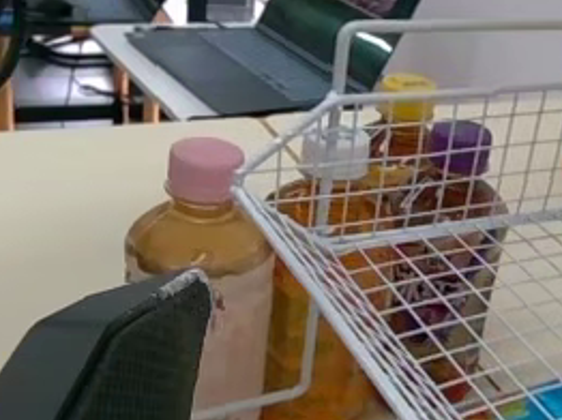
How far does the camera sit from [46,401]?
0.069 m

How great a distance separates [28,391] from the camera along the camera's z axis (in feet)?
0.232

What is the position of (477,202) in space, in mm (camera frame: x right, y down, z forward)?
(93, -3, 390)

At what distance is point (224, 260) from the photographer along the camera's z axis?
34.5cm

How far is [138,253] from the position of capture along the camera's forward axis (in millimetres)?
353

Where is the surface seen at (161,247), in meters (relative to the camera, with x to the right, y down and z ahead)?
(-0.046, 0.015, 0.347)

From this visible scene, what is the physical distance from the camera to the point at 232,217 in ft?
1.161

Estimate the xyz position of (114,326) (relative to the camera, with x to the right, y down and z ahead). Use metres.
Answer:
(-0.014, 0.011, 0.079)

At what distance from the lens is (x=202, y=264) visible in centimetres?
34.2

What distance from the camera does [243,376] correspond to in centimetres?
37.7

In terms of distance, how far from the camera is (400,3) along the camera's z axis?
1262mm

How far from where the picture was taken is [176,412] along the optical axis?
9.2cm
